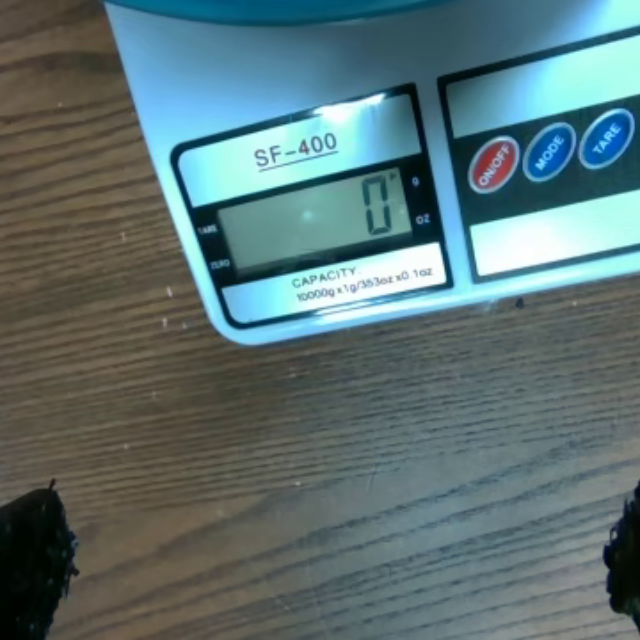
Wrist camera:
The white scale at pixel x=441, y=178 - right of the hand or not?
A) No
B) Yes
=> B)
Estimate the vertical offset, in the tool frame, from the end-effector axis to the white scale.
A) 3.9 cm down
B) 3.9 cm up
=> B)
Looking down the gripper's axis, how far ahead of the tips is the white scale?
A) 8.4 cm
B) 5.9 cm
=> A)
